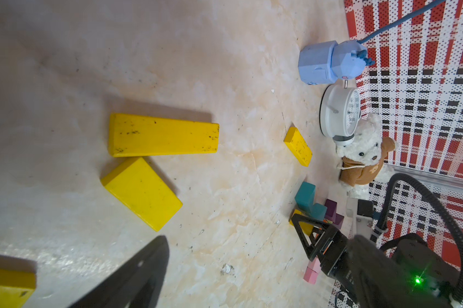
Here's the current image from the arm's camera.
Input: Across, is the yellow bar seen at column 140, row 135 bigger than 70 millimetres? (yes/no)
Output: no
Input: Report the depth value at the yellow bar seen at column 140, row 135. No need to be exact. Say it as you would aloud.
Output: one hundred forty-four millimetres
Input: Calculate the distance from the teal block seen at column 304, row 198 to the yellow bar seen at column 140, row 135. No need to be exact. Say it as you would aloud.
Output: three hundred fifteen millimetres
